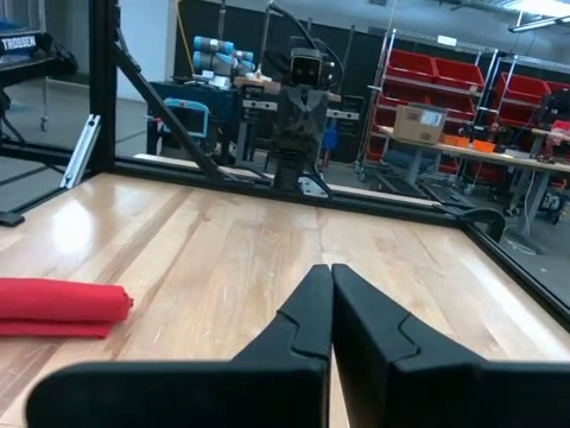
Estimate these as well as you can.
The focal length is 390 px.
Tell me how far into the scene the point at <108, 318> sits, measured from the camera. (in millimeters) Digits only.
335
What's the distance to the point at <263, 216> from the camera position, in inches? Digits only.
25.5
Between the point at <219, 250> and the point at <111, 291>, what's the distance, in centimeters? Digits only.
18.9
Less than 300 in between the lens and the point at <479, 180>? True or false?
true
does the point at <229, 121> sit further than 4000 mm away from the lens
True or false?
false
